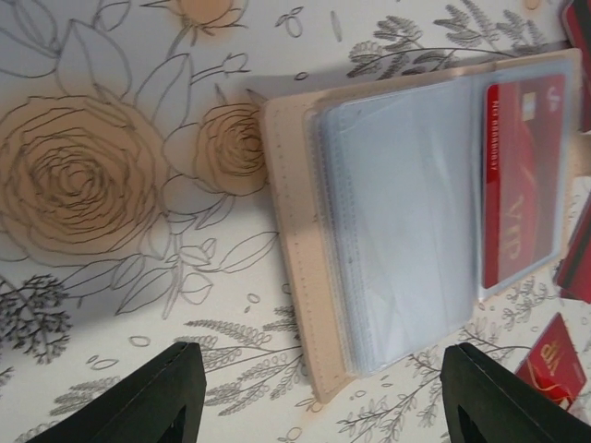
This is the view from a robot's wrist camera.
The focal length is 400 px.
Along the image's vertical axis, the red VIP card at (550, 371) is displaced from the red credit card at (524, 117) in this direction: down.
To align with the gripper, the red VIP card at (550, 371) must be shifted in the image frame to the left.
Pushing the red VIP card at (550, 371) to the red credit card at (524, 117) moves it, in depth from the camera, closer
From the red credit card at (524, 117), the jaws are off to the left as seen in the photo.
